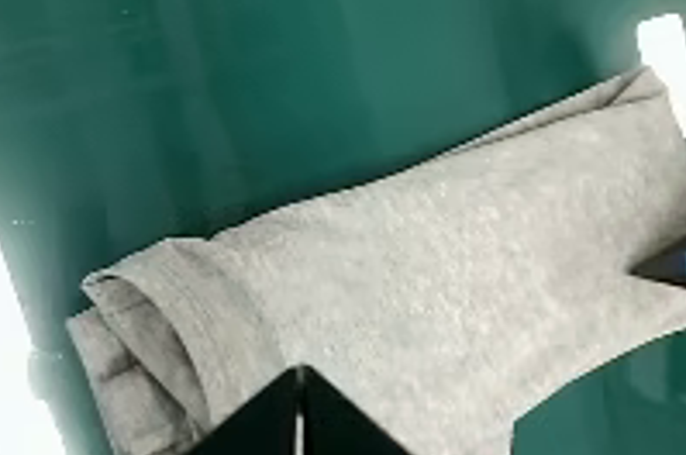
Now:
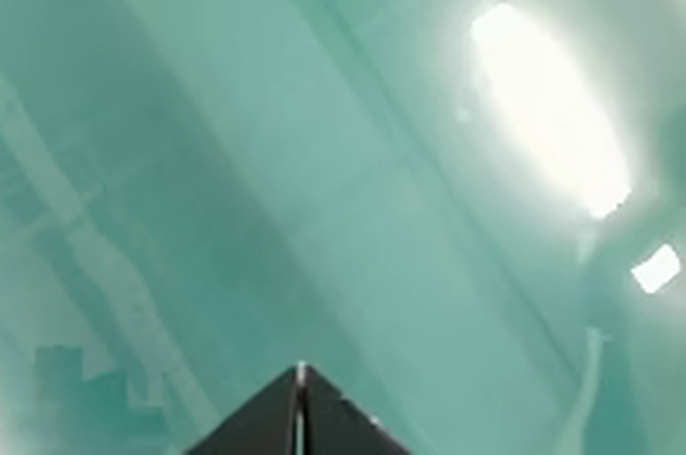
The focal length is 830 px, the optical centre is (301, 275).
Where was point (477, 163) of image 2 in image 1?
out of view
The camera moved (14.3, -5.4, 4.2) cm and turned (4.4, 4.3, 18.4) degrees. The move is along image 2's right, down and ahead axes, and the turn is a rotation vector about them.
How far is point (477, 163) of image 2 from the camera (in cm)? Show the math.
Match in image 1: out of view, so can't triangulate
Depth ≈ 47.3 cm
